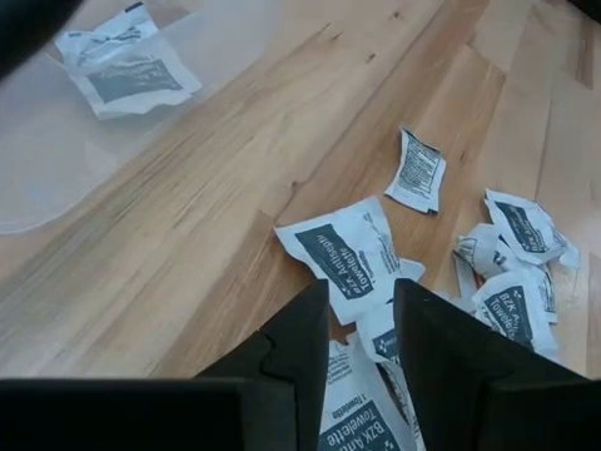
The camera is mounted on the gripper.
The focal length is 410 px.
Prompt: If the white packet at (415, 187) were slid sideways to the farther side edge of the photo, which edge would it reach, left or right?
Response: left

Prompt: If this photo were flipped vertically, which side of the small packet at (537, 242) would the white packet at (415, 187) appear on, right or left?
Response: left

